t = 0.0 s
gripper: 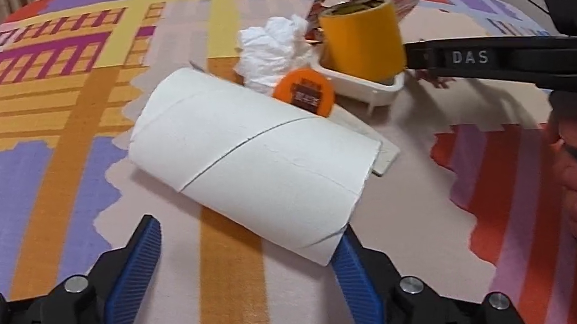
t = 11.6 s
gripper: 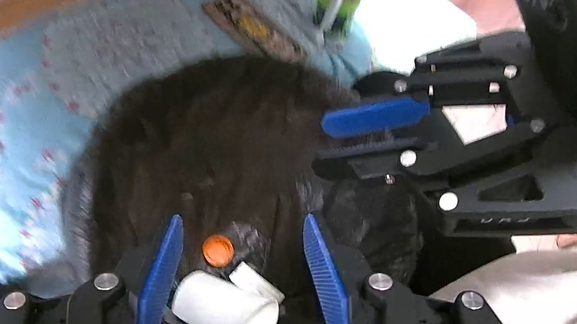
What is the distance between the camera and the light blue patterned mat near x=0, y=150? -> about 287 mm
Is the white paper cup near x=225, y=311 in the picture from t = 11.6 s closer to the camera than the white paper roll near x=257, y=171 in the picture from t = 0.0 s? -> no
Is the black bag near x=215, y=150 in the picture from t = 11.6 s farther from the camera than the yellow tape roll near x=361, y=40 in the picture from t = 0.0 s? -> yes
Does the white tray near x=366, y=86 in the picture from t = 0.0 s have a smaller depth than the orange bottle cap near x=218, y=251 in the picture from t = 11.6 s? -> yes
